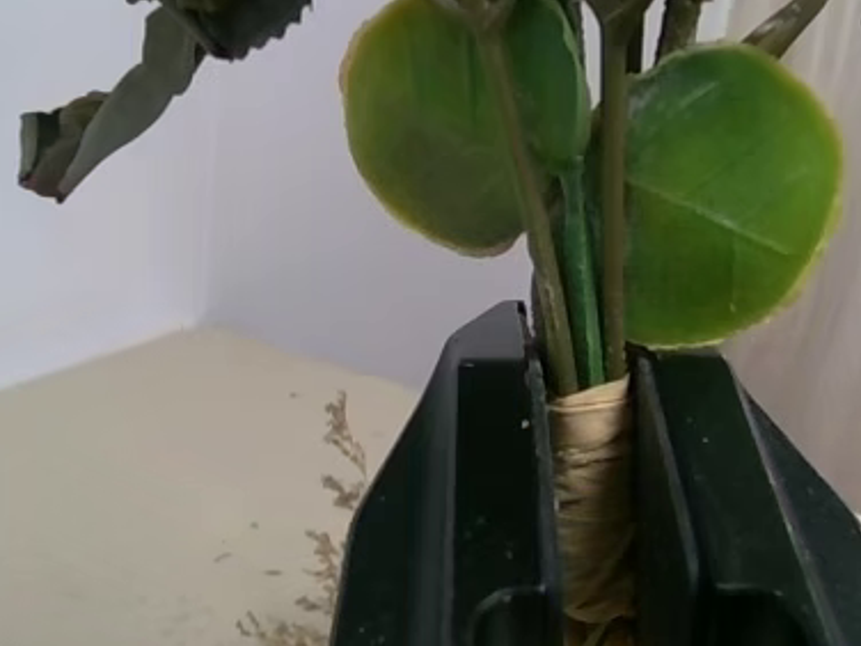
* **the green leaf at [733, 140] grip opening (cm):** 1.9
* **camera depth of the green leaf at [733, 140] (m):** 0.082
